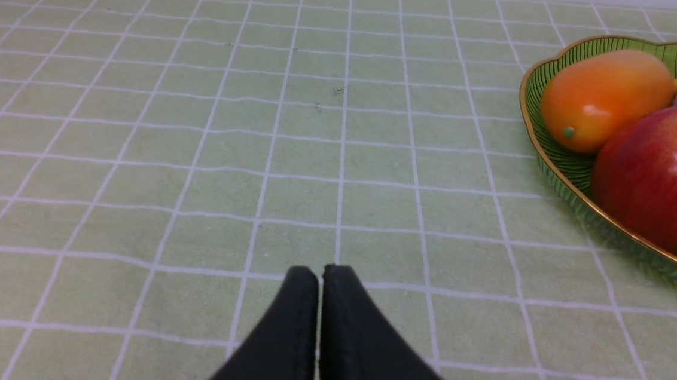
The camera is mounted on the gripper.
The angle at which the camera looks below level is 44°.
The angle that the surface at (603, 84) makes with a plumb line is 67°.
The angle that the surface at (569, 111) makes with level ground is 68°.
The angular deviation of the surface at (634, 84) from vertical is 71°.
